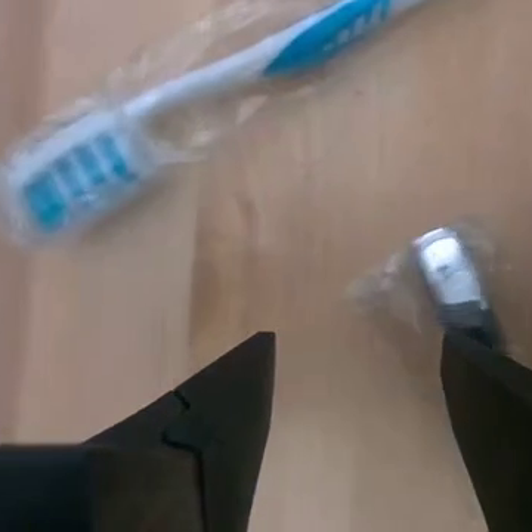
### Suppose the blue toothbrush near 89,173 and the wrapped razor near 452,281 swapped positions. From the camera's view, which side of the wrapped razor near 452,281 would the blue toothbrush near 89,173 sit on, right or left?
Right.

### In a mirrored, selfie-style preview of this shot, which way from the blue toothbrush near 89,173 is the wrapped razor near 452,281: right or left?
Left.

